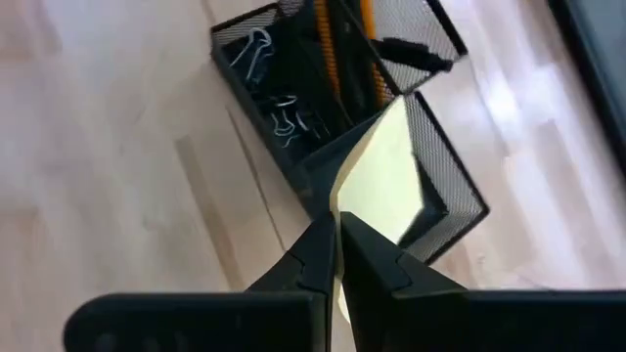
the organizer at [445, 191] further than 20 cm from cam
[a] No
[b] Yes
[b]
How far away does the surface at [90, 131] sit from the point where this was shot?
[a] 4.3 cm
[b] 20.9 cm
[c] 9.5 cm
[b]
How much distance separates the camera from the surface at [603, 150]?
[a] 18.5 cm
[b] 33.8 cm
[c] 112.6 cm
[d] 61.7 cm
[b]
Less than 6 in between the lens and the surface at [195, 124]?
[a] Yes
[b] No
[b]
